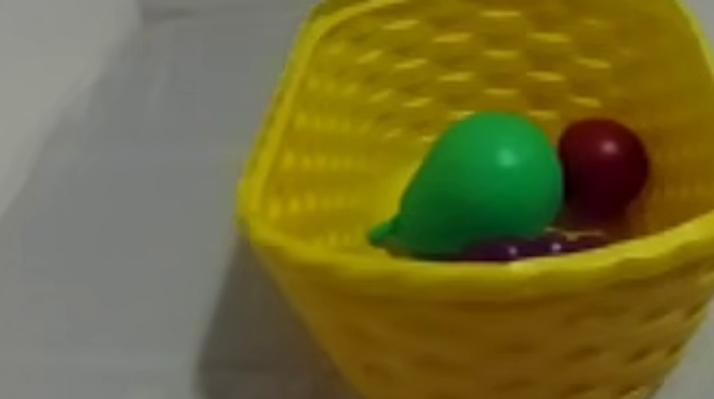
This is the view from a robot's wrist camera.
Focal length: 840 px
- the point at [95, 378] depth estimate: 38 cm.
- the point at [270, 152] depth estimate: 32 cm.
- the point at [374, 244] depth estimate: 41 cm.
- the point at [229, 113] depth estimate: 56 cm.
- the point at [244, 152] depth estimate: 52 cm.
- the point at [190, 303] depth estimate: 41 cm.
